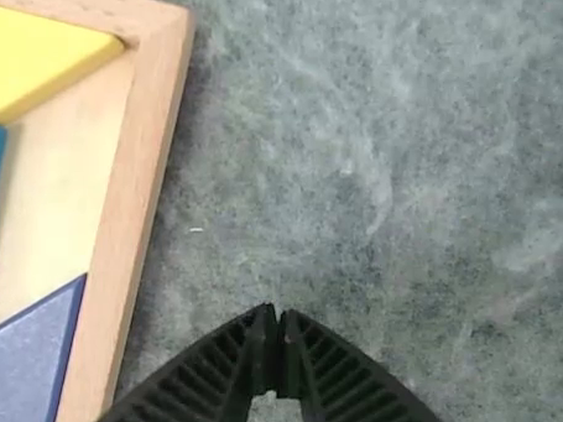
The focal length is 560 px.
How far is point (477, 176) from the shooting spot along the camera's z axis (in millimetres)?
138

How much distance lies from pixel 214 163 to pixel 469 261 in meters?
0.068

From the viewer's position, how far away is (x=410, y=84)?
138mm

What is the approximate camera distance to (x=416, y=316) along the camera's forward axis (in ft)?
0.456

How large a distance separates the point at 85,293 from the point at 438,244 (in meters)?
0.086

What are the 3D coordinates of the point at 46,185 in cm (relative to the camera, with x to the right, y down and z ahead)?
(-5.6, -0.6, 13.7)

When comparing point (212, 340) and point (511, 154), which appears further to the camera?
point (511, 154)

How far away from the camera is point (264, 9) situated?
138 mm

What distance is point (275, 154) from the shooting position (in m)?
0.138

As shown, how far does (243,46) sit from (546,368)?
0.366 ft

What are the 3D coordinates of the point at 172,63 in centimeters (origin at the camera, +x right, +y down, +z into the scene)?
(-2.5, -3.4, 13.2)

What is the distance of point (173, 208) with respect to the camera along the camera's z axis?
0.139m

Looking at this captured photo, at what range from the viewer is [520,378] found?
0.139m

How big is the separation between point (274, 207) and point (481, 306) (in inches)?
2.31

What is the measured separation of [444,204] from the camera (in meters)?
0.138

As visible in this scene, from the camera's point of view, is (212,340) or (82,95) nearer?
(212,340)

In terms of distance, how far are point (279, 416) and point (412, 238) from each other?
0.056 m

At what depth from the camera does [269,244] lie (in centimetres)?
13.9

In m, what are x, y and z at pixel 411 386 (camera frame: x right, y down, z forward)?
(0.033, 0.045, 0.139)

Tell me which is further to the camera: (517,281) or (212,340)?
(517,281)

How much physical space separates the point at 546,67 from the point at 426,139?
0.035 metres
